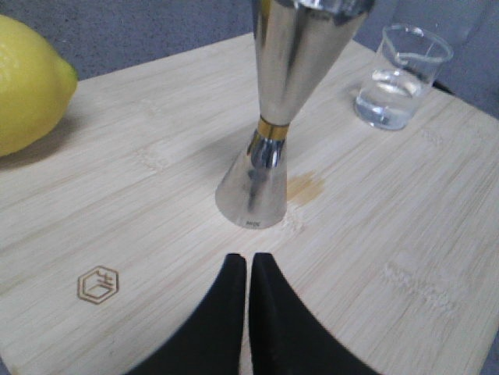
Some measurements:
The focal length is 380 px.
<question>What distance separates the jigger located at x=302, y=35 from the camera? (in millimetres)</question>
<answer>132 mm</answer>
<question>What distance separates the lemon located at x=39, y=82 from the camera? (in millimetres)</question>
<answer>178 mm</answer>
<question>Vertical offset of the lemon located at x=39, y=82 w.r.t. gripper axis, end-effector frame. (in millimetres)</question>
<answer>up by 48 mm</answer>
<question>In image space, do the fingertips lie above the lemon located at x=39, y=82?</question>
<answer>no</answer>
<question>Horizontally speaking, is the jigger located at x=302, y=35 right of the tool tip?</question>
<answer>yes</answer>
